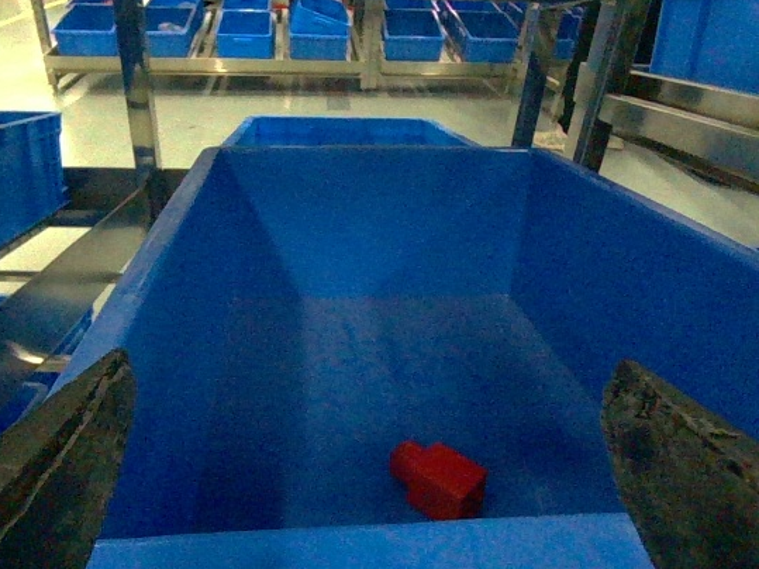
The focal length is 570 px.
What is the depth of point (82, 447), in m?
0.082
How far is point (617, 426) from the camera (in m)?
0.096
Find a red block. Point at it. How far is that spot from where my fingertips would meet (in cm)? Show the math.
Where the fingertips would meet: at (363, 371), depth ≈ 10.1 cm
Red block: at (437, 478), depth ≈ 34.2 cm
Forward = object depth − fingertip depth = 34.2 − 10.1 = 24.1 cm
Right of the fingertips ≈ 6.6 cm
Down from the fingertips ≈ 12.0 cm
Straight-line distance = √(forward² + right² + down²) = √(24.1² + 6.6² + 12.0²) = 27.7 cm
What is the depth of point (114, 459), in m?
0.093
